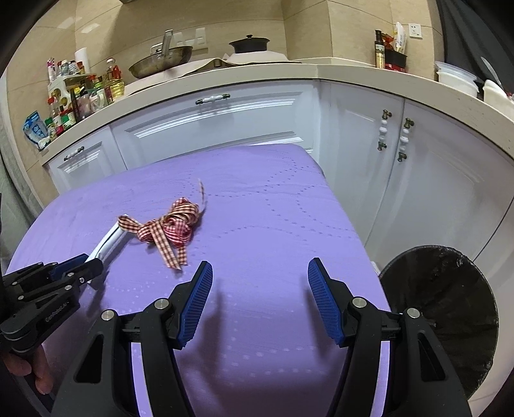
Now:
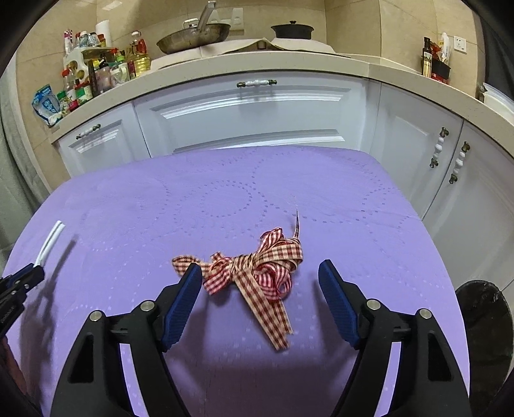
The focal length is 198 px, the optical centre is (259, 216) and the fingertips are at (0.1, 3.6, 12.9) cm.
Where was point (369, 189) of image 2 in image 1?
[280, 170]
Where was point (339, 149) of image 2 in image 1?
[268, 145]
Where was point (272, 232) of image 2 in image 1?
[178, 202]
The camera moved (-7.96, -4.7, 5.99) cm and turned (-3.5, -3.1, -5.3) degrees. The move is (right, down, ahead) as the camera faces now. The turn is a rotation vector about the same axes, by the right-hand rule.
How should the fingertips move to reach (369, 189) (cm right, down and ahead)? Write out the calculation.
Match in image 1: (280, 170)
Lens distortion: too large to triangulate
Estimated depth ~ 21.3 cm
Right of the camera ~ 13.4 cm
Down from the camera ~ -3.3 cm
Offset = (right, down, depth) - fingertips = (13.4, -3.3, 21.3) - (0.1, 3.6, 12.9) = (13.3, -6.9, 8.4) cm
Between the fingers? no
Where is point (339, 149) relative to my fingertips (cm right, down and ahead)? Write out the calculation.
Match in image 1: (268, 145)
Lens distortion: too large to triangulate
Estimated depth ~ 28.9 cm
Right of the camera ~ 12.9 cm
Down from the camera ~ -10.8 cm
Offset = (right, down, depth) - fingertips = (12.9, -10.8, 28.9) - (0.1, 3.6, 12.9) = (12.8, -14.4, 16.0) cm
Between the fingers? no
